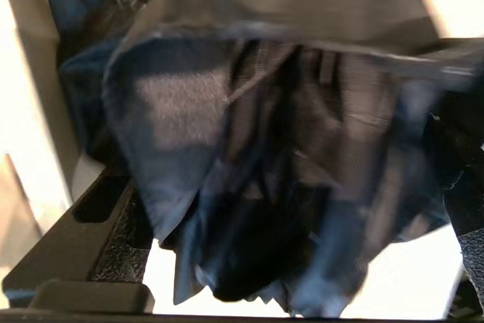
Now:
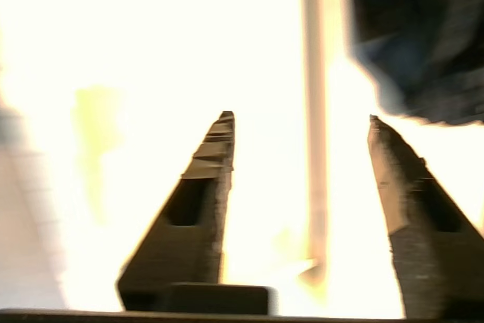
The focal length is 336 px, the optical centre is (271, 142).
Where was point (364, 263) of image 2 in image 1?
out of view
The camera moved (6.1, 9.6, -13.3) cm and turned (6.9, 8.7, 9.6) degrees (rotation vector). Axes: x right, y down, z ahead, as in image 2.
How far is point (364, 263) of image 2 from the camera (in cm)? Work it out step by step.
In image 1: out of view, so can't triangulate
Depth ≈ 35.8 cm
